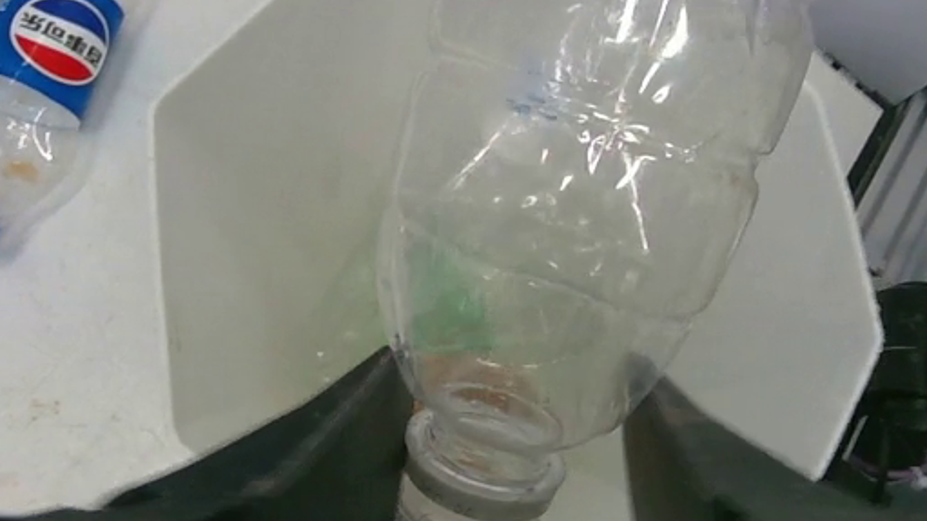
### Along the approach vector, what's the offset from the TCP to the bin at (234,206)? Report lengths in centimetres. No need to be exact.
8cm

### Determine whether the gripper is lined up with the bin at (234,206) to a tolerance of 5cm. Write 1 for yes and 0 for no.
0

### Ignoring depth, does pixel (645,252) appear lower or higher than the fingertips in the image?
higher

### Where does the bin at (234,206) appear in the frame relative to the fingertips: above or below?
above

